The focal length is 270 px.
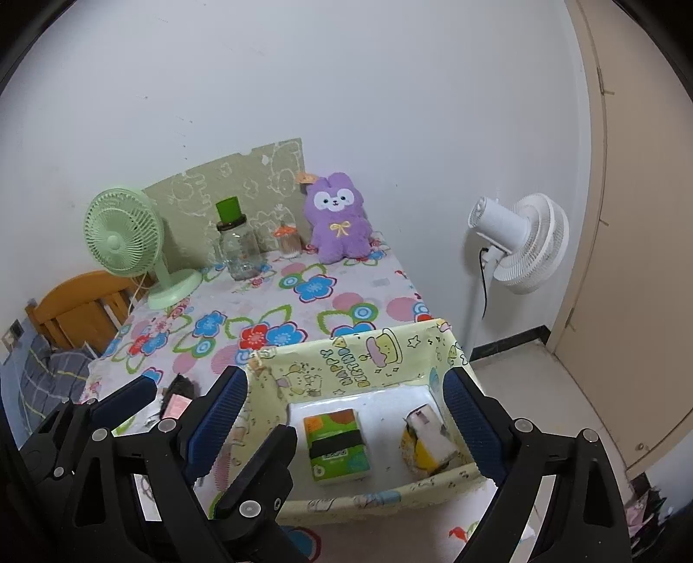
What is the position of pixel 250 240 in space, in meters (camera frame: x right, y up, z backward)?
(-0.212, 0.128, -0.567)

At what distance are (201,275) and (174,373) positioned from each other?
0.351 meters

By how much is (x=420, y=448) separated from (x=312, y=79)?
71.7 centimetres

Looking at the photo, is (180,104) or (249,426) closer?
(249,426)

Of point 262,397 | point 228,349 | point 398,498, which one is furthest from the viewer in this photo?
point 228,349

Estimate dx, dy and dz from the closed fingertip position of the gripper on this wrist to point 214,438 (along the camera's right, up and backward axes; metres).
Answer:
(-0.046, -0.013, 0.053)

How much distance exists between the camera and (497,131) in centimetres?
57.7

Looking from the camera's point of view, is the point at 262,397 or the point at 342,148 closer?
the point at 262,397

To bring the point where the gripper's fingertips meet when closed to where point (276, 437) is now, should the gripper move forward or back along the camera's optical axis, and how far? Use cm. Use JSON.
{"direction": "back", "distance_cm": 3.5}

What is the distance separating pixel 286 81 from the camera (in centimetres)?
47.3

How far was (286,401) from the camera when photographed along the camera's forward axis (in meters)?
0.281

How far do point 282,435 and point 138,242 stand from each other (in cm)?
54.6

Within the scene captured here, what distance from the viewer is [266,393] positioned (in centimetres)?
24.3

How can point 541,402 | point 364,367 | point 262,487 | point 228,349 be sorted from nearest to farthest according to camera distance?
point 262,487 < point 364,367 < point 228,349 < point 541,402

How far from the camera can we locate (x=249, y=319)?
1.524 feet

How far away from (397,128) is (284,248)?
0.423m

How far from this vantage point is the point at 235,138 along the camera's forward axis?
1.754 feet

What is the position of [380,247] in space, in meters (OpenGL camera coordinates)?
(0.087, 0.118, -0.624)

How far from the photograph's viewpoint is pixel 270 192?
24.80 inches

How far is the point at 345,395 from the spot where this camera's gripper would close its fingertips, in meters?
0.171

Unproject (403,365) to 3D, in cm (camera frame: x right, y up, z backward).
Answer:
(6.2, -7.1, -26.9)

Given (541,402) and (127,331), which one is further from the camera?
(541,402)

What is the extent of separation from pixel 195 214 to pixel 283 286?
0.354 metres

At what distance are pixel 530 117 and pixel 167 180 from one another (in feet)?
3.580

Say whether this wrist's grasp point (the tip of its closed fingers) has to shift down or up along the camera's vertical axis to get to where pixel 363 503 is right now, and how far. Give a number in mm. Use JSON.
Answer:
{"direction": "down", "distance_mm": 88}

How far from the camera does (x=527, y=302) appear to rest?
1012 millimetres

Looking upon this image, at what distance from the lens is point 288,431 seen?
102 mm
